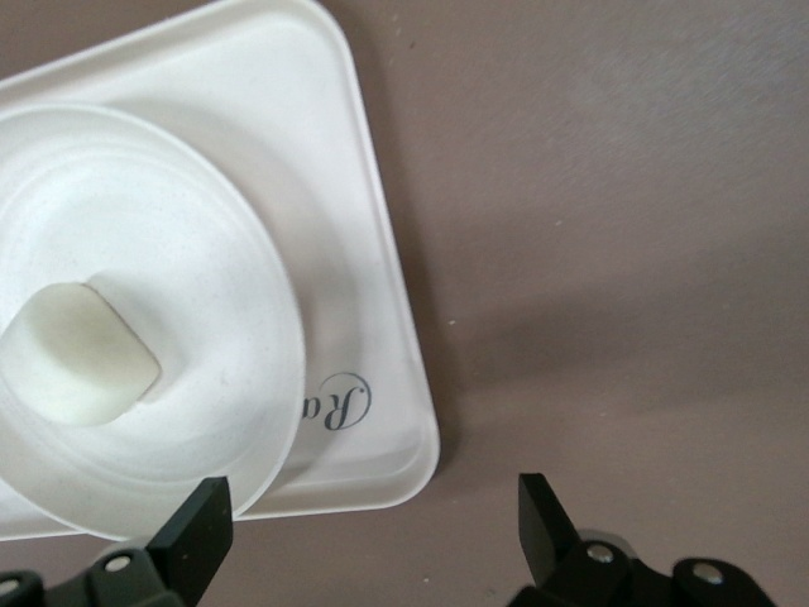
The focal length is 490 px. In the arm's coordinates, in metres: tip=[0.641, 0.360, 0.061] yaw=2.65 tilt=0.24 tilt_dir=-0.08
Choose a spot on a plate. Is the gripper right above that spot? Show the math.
Plate: pixel (114, 208)
Where the gripper would land: (410, 411)
Gap right in the picture ≈ -0.136 m
Gap up in the picture ≈ 0.091 m
Picture right, in the arm's axes = (cos(yaw), sin(yaw)) = (cos(2.65), sin(2.65)) = (-0.882, 0.472)
Picture up, in the arm's axes = (-sin(yaw), cos(yaw)) = (-0.472, -0.882)
Move = gap right × picture right + gap up × picture up = -0.136 × (-0.882, 0.472) + 0.091 × (-0.472, -0.882) = (0.077, -0.144) m
New position = tip + move = (0.641, 0.360) + (0.077, -0.144) = (0.718, 0.216) m
Length of the move = √(0.077² + (-0.144)²) = 0.163 m
Lined up (within 0.02 m)? 0.163 ≥ 0.02, so no
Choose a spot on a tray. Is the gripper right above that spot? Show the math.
Tray: pixel (248, 79)
Where the gripper would land: (410, 411)
Gap right in the picture ≈ -0.064 m
Gap up in the picture ≈ 0.141 m
Picture right, in the arm's axes = (cos(yaw), sin(yaw)) = (cos(2.65), sin(2.65)) = (-0.882, 0.472)
Picture up, in the arm's axes = (-sin(yaw), cos(yaw)) = (-0.472, -0.882)
Move = gap right × picture right + gap up × picture up = -0.064 × (-0.882, 0.472) + 0.141 × (-0.472, -0.882) = (-0.010, -0.155) m
New position = tip + move = (0.641, 0.360) + (-0.010, -0.155) = (0.631, 0.205) m
Length of the move = √((-0.010)² + (-0.155)²) = 0.155 m
Lined up (within 0.02 m)? 0.155 ≥ 0.02, so no
